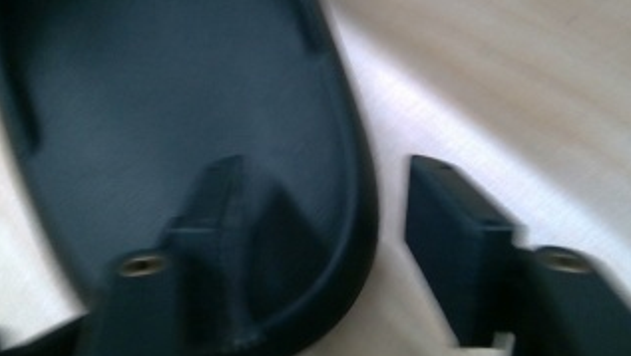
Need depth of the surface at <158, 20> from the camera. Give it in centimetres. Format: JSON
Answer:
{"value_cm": 13.0}
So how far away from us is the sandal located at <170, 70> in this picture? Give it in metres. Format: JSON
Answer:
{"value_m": 0.124}
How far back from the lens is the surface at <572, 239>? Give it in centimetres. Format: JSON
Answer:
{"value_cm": 12.8}
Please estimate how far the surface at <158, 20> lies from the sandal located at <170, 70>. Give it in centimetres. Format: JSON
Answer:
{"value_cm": 1.9}
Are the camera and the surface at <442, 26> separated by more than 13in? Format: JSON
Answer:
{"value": false}
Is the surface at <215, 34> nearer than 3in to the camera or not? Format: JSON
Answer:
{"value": false}
